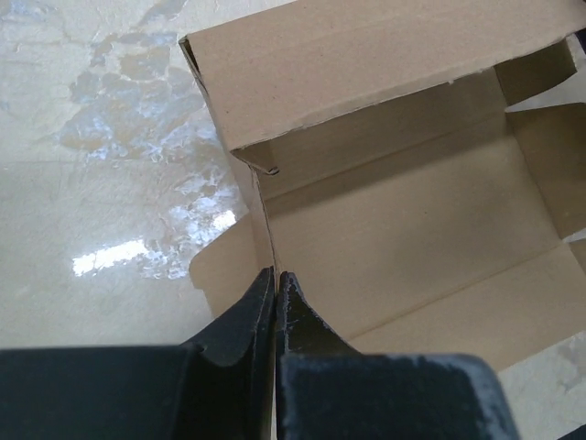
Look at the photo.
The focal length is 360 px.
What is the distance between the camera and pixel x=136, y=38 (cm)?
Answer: 20.7
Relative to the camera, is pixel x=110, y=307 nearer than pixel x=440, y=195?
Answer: yes
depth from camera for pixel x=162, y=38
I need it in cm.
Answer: 20.9
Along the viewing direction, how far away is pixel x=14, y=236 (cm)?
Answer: 18.5
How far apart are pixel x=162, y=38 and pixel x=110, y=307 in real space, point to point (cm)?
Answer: 15.7
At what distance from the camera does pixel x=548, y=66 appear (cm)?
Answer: 20.1
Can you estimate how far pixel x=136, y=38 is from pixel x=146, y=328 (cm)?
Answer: 16.6
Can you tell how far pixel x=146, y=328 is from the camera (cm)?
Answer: 18.9
